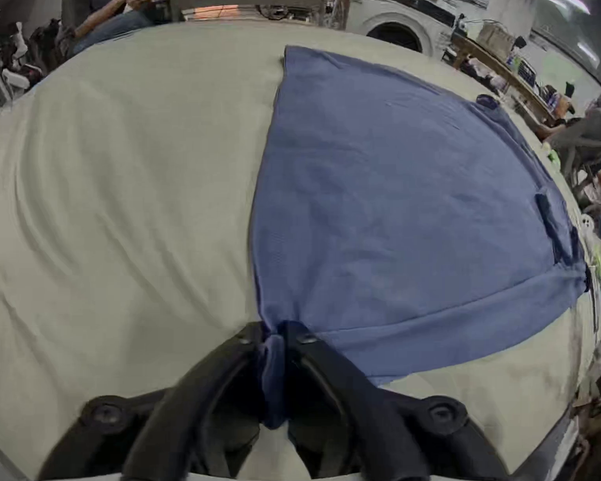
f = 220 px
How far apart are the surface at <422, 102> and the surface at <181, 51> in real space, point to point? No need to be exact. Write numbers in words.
Forty-two centimetres.
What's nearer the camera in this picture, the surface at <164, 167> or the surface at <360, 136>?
The surface at <164, 167>.
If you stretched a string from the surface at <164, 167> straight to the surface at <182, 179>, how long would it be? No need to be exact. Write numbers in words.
Two centimetres.
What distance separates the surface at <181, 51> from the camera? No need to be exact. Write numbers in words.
Twenty-six centimetres.
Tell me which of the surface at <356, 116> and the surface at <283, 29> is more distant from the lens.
The surface at <283, 29>.
